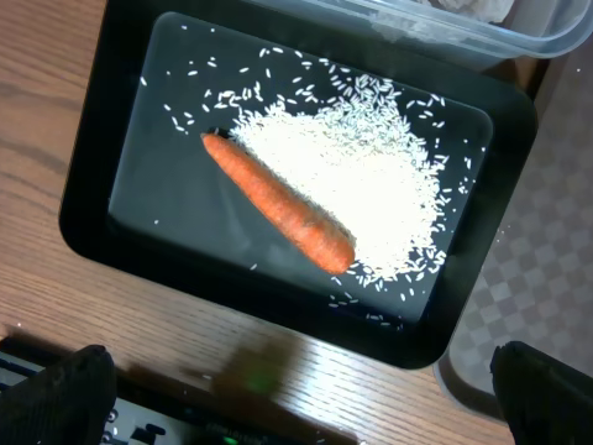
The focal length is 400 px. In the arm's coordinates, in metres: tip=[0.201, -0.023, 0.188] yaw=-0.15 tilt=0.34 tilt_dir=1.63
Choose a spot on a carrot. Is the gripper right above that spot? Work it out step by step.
Carrot: at (310, 230)
Where the gripper would land: (318, 242)
Gap right in the picture ≈ -0.005 m
Gap up in the picture ≈ 0.008 m
Picture right, in the arm's axes = (cos(yaw), sin(yaw)) = (cos(-0.15), sin(-0.15)) = (0.989, -0.149)
Picture up, in the arm's axes = (-sin(yaw), cos(yaw)) = (0.149, 0.989)
Move = gap right × picture right + gap up × picture up = -0.005 × (0.989, -0.149) + 0.008 × (0.149, 0.989) = (-0.004, 0.009) m
New position = tip + move = (0.201, -0.023) + (-0.004, 0.009) = (0.197, -0.014) m
Length of the move = √((-0.004)² + 0.009²) = 0.010 m
Lined up (within 0.02 m)? 0.010 < 0.02, so yes
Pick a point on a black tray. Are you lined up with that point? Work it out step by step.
Black tray: at (145, 179)
Where the gripper would land: (318, 242)
Gap right in the picture ≈ -0.129 m
Gap up in the picture ≈ 0.039 m
Picture right, in the arm's axes = (cos(yaw), sin(yaw)) = (cos(-0.15), sin(-0.15)) = (0.989, -0.149)
Picture up, in the arm's axes = (-sin(yaw), cos(yaw)) = (0.149, 0.989)
Move = gap right × picture right + gap up × picture up = -0.129 × (0.989, -0.149) + 0.039 × (0.149, 0.989) = (-0.122, 0.058) m
New position = tip + move = (0.201, -0.023) + (-0.122, 0.058) = (0.079, 0.035) m
Length of the move = √((-0.122)² + 0.058²) = 0.135 m
Lined up (within 0.02 m)? 0.135 ≥ 0.02, so no
